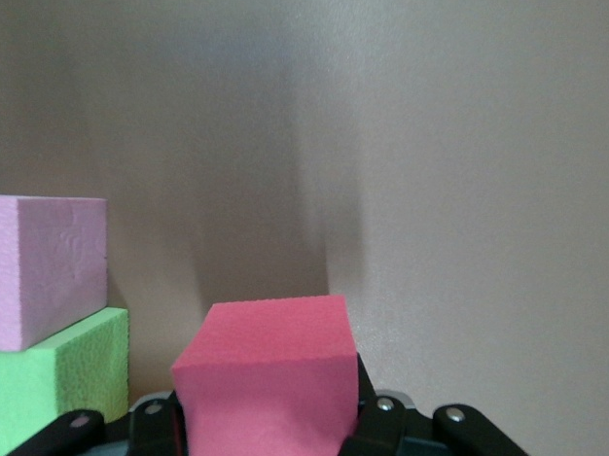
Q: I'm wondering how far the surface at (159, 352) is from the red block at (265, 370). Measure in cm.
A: 12.3 cm
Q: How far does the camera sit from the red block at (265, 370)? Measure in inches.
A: 4.4 in
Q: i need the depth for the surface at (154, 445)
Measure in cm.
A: 8.9 cm
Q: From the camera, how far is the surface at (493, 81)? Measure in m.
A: 0.198 m
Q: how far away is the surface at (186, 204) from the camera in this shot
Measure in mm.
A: 203 mm
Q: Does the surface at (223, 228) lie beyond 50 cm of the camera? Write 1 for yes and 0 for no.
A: 0
